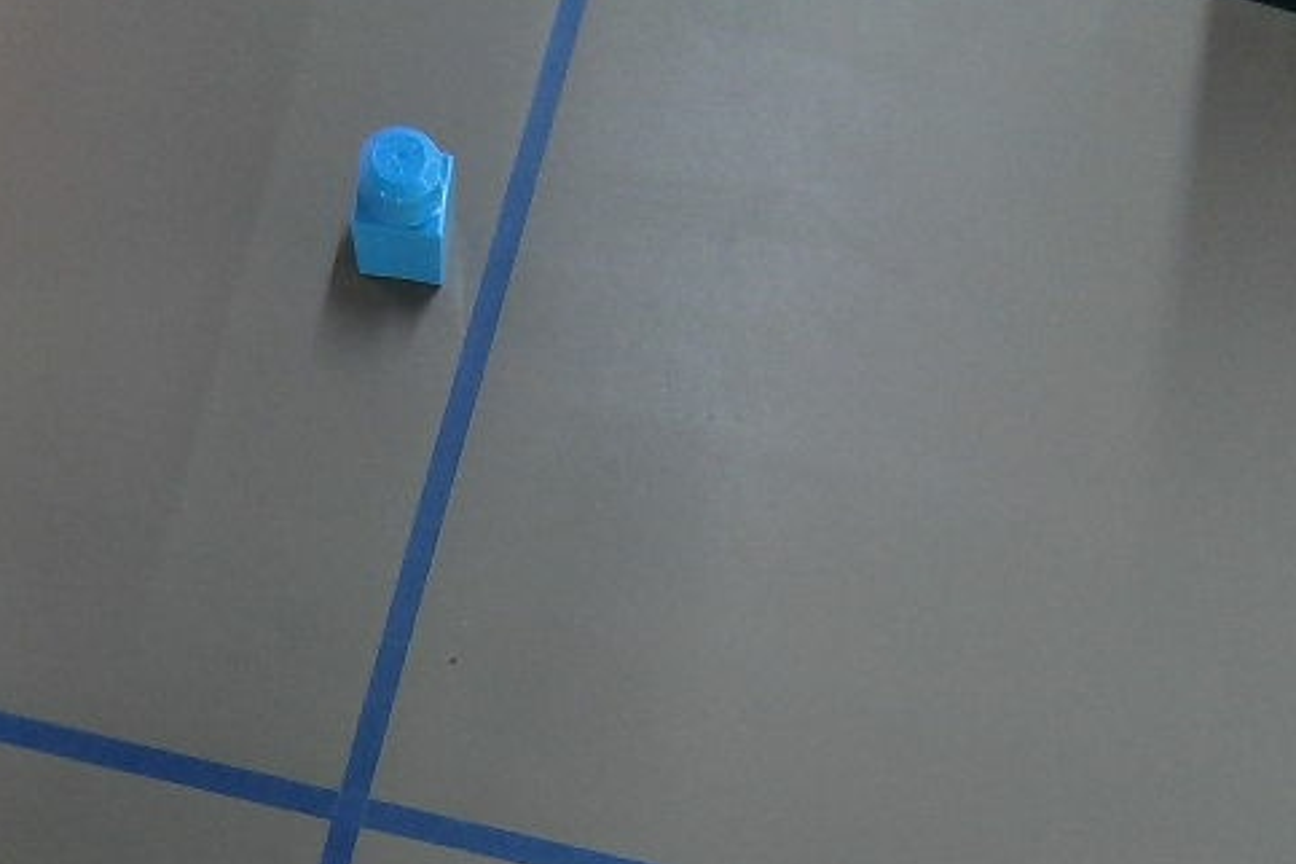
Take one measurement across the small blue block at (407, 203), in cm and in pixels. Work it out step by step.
True size ≈ 3.1 cm
Edges: (358, 197), (451, 209)
Size in the image = √((451 - 358)² + (209 - 197)²) = 94 px
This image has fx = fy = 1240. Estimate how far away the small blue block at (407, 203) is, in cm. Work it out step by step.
Depth = focal length × true size / size in the image = 1240 × 3.1 / 94 = 40.9 cm
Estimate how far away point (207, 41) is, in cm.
46.4
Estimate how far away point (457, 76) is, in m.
0.472
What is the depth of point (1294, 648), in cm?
46.2
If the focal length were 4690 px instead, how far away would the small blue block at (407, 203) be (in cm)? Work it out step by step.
Depth = focal length × true size / size in the image = 4690 × 3.1 / 94 = 154.7 cm
